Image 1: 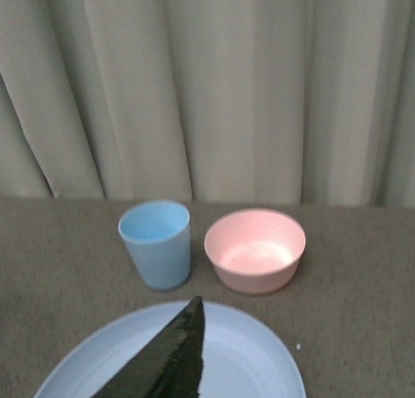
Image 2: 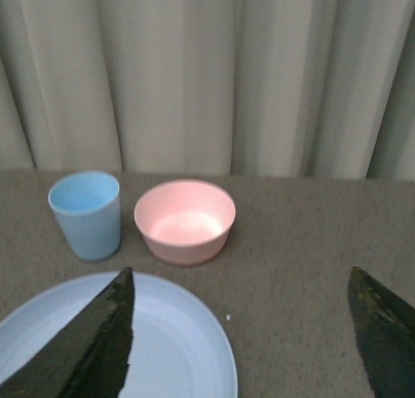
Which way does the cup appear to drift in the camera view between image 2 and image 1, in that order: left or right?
Right
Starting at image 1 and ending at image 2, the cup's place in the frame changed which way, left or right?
Left
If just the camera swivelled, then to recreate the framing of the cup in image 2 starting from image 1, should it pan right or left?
Right
